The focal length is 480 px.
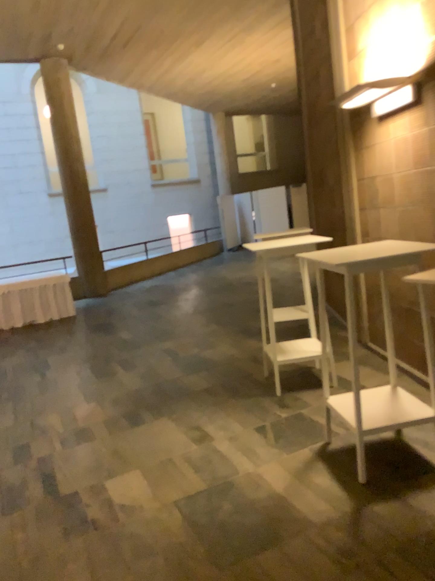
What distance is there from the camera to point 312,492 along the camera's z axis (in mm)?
2453

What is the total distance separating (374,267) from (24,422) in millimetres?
2966

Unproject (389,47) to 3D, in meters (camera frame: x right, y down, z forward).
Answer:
(1.23, -1.68, 3.42)

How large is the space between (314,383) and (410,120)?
6.89 ft

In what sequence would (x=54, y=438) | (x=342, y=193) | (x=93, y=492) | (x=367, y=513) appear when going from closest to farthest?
1. (x=367, y=513)
2. (x=93, y=492)
3. (x=54, y=438)
4. (x=342, y=193)

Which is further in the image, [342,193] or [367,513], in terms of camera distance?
[342,193]

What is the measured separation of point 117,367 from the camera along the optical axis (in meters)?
4.85

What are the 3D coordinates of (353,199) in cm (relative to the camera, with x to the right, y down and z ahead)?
(130, -80, 456)

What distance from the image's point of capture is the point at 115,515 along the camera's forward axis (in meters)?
2.48

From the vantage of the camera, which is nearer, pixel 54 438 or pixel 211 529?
pixel 211 529

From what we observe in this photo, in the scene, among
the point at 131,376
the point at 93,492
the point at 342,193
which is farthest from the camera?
the point at 342,193

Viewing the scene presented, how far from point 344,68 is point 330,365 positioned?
2877mm

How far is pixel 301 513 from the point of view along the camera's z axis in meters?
2.31

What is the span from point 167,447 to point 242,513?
2.91ft

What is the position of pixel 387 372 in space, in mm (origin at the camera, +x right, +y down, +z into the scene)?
(987, 508, 2773)

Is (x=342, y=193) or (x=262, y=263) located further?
(x=342, y=193)

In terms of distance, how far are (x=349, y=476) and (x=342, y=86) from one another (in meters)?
3.45

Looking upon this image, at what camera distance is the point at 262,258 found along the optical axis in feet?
12.0

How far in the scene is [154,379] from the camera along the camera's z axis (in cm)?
442

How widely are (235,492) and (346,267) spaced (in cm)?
131

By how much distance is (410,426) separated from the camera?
9.49ft

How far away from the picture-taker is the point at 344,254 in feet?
8.27

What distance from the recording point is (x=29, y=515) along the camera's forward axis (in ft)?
8.45
